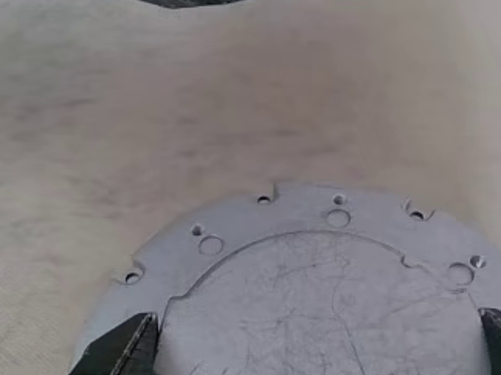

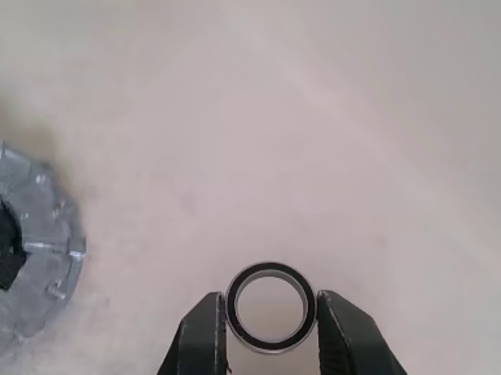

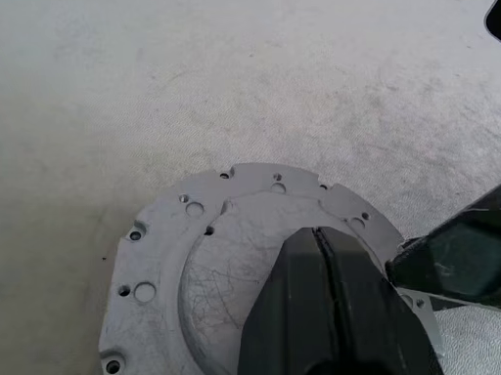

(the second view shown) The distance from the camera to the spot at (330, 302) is 10 centimetres.
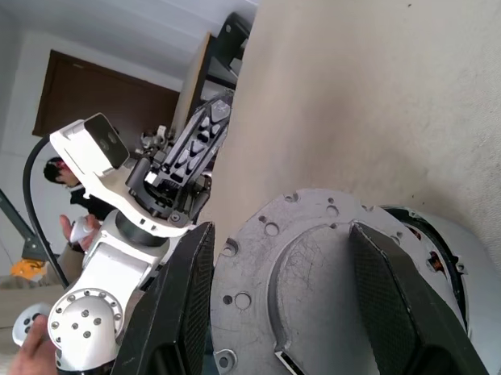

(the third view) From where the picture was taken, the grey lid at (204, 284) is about 9 centimetres away.
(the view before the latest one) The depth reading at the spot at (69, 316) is 12 centimetres.
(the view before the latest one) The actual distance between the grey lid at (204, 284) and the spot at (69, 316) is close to 5 centimetres.
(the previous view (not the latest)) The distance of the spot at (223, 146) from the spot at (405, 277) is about 10 centimetres.
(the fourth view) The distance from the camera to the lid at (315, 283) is 9 centimetres.
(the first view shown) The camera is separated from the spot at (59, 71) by 22 centimetres.
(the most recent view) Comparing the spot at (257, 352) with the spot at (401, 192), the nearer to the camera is the spot at (257, 352).
